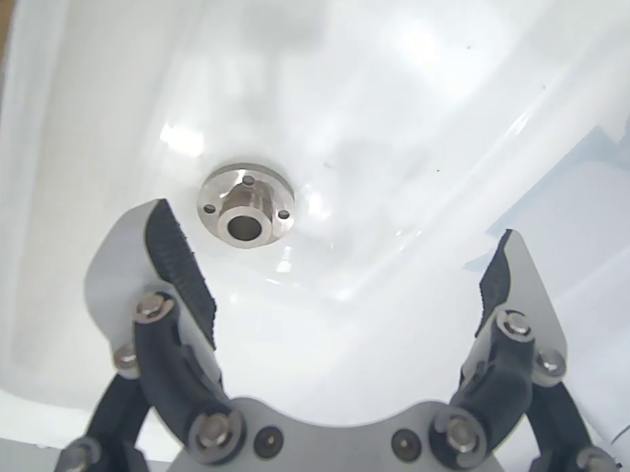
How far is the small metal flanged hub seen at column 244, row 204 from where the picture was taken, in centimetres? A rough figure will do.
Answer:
17
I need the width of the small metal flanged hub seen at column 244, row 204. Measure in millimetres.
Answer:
55
